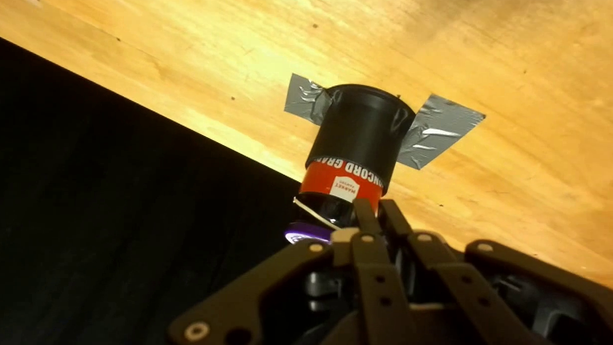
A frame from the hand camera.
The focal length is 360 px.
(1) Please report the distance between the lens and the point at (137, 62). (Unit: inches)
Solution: 15.5 in
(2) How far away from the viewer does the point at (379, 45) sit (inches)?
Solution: 10.2 in
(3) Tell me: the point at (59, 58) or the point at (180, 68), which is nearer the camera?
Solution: The point at (180, 68)
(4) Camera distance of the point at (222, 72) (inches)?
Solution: 14.0 in
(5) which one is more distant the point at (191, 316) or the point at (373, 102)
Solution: The point at (373, 102)
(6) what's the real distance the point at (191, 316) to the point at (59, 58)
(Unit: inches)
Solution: 19.2 in
